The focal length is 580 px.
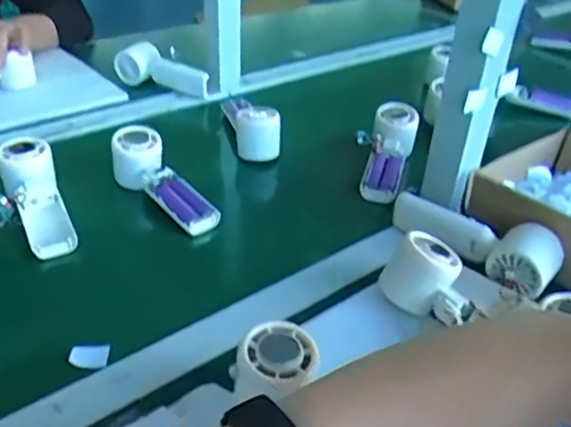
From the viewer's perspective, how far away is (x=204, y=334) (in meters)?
0.506

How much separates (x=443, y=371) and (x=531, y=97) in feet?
2.407

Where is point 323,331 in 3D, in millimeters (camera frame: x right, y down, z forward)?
(35, 109, 533)

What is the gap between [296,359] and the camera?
15.69 inches

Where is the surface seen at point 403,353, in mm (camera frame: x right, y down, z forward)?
(65, 77, 321)

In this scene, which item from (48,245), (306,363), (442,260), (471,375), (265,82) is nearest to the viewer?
(471,375)

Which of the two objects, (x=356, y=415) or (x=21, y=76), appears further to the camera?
(x=21, y=76)

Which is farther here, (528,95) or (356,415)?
(528,95)

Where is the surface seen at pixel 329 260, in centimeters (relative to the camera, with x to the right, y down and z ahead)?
(4.5, 4.8, 58.2)

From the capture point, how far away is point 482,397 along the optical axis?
309mm

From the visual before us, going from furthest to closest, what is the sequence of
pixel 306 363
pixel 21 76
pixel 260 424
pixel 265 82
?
pixel 265 82, pixel 21 76, pixel 306 363, pixel 260 424

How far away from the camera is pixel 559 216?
0.535 meters

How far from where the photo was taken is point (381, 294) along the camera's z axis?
1.695 feet

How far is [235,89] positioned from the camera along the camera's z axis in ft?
3.054

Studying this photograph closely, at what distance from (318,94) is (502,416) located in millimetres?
1020

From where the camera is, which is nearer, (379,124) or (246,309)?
(246,309)

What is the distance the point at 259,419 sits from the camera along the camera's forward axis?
27.1 centimetres

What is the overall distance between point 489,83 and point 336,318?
0.264 m

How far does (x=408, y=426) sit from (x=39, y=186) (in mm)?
477

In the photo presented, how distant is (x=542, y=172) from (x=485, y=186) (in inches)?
5.82

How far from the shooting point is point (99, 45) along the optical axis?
1150mm

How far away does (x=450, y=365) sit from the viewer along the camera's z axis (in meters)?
0.311

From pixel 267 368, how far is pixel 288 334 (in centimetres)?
3.2
